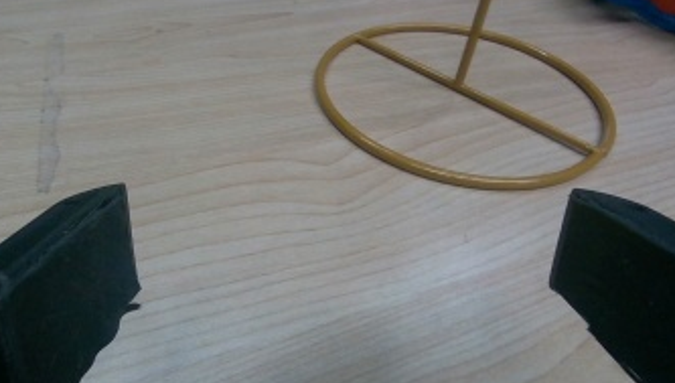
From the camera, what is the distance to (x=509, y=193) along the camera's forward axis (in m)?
0.197

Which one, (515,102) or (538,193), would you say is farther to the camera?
(515,102)

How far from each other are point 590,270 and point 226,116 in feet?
0.579

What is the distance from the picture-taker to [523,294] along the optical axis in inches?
6.29

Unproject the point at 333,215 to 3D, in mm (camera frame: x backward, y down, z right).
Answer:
(-178, 10, -2)

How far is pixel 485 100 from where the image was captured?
0.244m

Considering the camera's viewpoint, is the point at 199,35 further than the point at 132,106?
Yes

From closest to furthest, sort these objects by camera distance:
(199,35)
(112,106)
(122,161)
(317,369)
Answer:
(317,369) → (122,161) → (112,106) → (199,35)

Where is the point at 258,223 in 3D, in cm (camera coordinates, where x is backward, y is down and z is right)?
(-17.1, 1.3, -3.1)

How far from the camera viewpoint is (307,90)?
0.243m

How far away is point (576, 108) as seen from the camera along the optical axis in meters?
0.250

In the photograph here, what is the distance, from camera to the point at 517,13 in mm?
344

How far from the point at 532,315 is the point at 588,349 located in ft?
0.060

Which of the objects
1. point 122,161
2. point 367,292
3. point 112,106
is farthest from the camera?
point 112,106

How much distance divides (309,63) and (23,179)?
163mm

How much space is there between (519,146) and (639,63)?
0.143m

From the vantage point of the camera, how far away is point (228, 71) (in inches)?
9.83

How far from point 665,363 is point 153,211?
0.160 meters

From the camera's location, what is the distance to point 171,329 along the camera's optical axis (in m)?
0.136

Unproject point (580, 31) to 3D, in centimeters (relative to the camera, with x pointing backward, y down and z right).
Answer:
(-32.9, -11.5, 17.4)

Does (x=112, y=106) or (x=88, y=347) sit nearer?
(x=88, y=347)

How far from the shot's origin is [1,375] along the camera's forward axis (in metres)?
0.053

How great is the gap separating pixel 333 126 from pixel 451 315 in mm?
110
